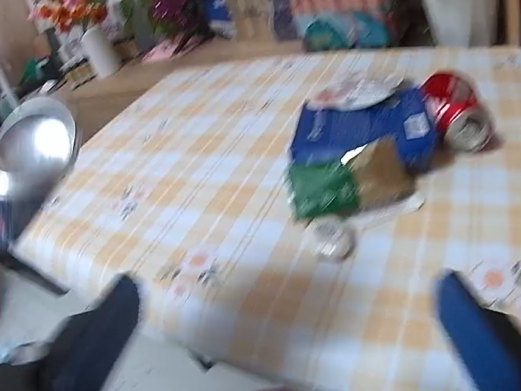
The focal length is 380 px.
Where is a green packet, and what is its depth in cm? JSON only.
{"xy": [324, 188], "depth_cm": 34.0}
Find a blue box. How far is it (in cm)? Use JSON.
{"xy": [327, 133], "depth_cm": 39.9}
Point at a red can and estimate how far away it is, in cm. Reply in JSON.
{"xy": [459, 117], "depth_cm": 34.7}
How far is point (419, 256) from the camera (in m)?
0.293
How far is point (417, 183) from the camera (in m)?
0.363
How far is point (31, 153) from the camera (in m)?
0.139
